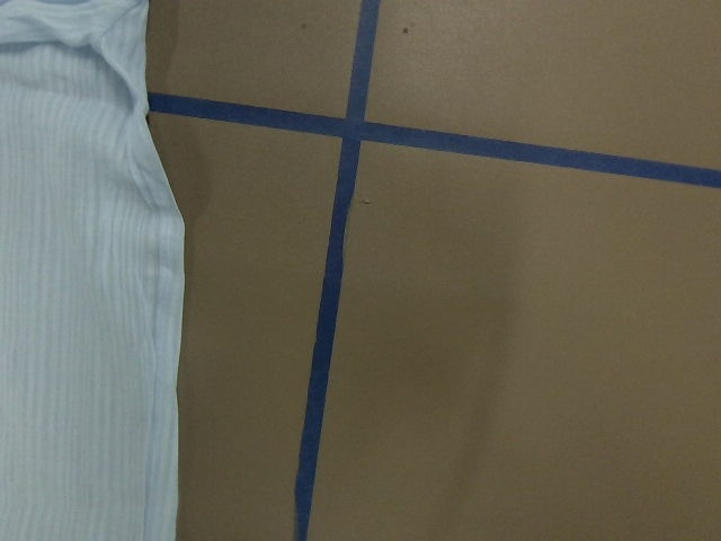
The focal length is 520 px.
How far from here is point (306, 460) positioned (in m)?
0.27

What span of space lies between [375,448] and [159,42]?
241 millimetres

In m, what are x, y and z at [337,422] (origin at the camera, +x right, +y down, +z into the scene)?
(-0.013, 0.080, 0.272)

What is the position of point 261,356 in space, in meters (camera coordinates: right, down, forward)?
(-0.052, 0.046, 0.271)

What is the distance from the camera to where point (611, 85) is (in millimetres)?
284

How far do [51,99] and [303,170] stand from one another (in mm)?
134

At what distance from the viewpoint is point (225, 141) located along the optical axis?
0.27 meters

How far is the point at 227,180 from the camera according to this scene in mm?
273

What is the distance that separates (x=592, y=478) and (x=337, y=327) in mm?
159

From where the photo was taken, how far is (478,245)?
278 millimetres

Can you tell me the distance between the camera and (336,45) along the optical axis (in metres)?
0.28

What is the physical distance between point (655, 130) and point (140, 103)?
0.27 meters

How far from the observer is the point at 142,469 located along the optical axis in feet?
0.87

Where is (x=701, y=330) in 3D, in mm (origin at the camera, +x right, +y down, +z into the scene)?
(185, 34, 284)

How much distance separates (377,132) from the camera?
0.28m

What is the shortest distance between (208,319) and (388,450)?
0.12 metres

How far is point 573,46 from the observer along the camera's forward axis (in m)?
0.28

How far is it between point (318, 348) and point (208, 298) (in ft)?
0.21
